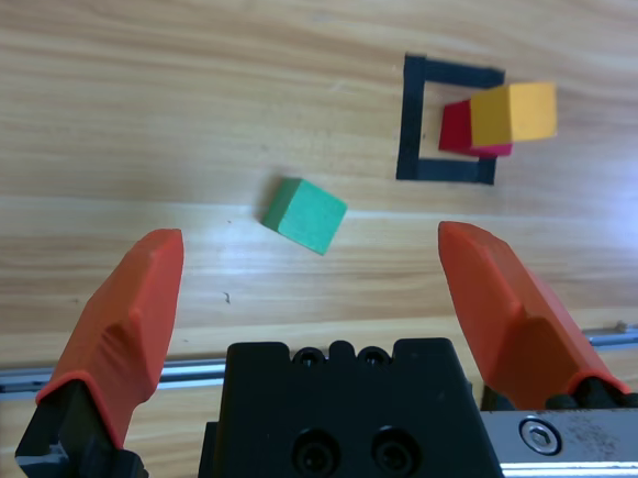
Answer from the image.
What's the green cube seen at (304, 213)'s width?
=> 5.1 cm
